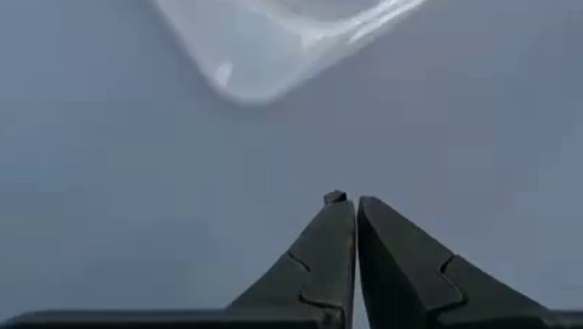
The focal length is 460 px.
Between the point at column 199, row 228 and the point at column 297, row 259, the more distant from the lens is the point at column 199, row 228.
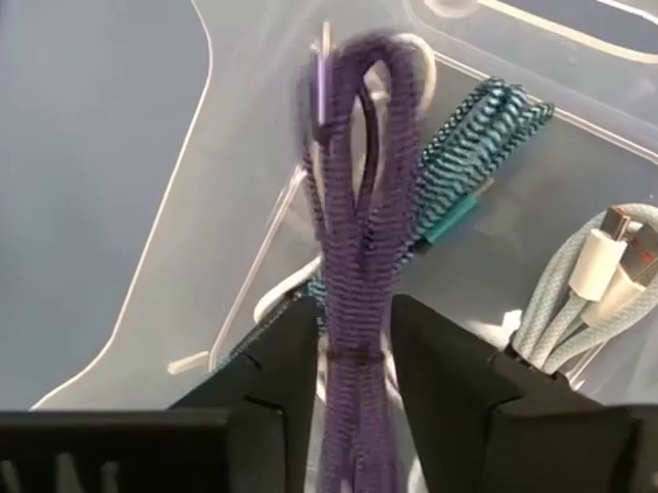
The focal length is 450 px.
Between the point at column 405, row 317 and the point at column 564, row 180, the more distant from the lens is the point at column 564, row 180.
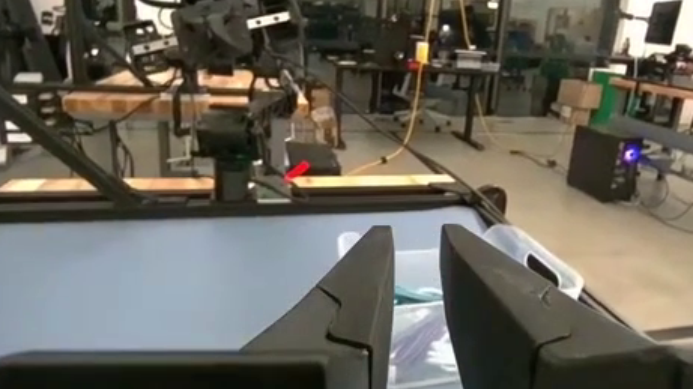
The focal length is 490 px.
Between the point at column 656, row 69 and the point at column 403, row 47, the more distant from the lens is the point at column 403, row 47.
